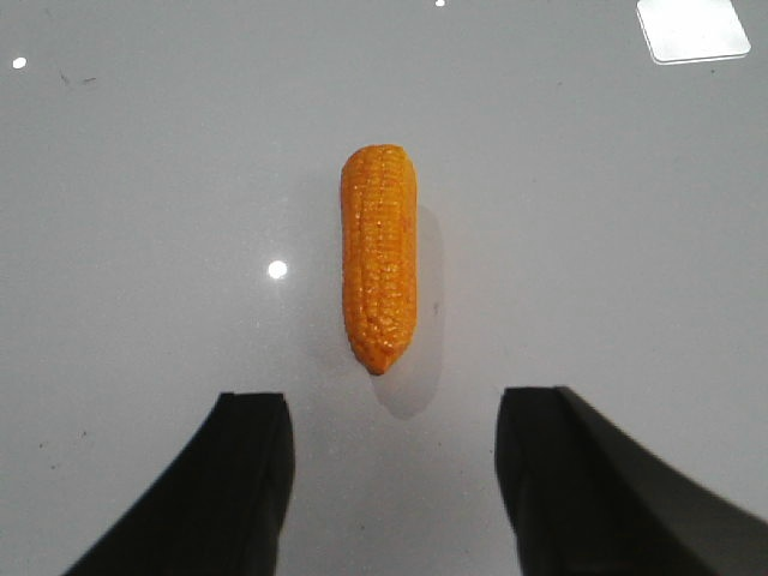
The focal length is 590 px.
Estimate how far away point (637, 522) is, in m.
0.077
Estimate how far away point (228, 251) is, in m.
0.365
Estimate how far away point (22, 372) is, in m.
0.337
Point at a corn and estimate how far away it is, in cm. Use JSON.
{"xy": [377, 174], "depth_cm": 32.4}
